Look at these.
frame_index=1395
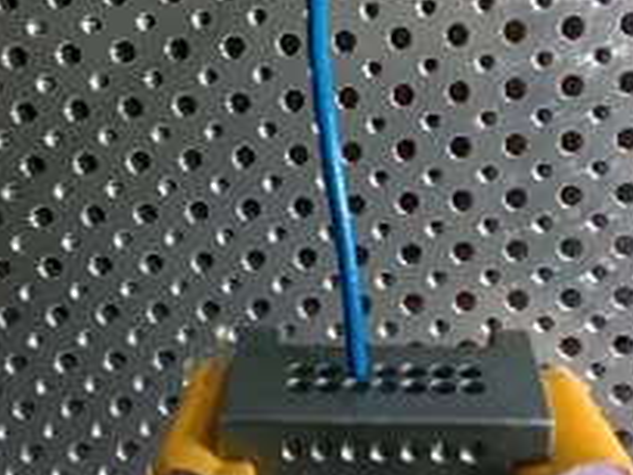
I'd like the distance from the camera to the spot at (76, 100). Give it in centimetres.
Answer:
35.3 centimeters
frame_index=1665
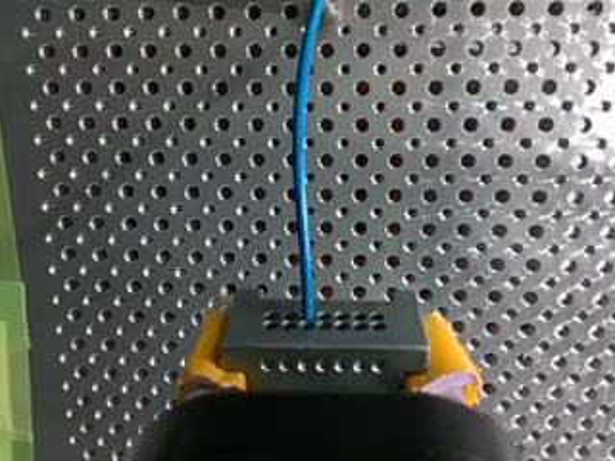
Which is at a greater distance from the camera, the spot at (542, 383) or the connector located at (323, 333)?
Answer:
the spot at (542, 383)
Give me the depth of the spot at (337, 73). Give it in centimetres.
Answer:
32.4 centimeters
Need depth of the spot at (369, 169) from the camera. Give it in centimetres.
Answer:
33.3 centimeters
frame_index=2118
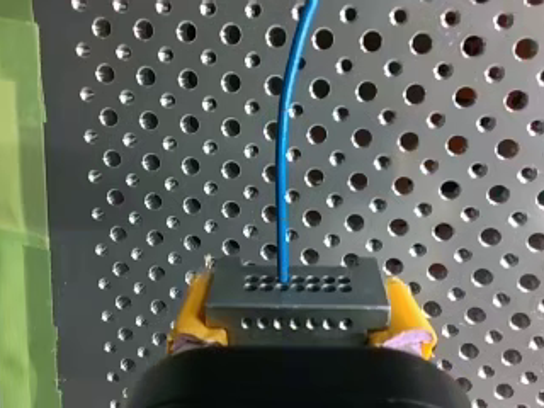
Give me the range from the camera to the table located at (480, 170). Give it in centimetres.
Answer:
22.0 centimeters
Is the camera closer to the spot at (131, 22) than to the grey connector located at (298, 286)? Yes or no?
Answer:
no
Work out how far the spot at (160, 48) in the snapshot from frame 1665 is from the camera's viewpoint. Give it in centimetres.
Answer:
33.1 centimeters
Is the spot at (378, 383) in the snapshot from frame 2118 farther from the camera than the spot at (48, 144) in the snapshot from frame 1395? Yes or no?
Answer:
no
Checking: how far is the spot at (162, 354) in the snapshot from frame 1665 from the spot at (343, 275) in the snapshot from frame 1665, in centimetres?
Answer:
12.8 centimeters
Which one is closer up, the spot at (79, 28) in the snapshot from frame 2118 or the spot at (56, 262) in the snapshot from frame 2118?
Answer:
the spot at (79, 28) in the snapshot from frame 2118
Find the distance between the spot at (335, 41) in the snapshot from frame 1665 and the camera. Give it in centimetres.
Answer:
32.0 centimeters
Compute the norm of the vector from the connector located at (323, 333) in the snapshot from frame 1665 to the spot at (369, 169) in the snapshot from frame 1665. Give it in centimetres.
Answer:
22.6 centimeters
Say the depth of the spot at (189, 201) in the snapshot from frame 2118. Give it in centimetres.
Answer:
25.6 centimeters
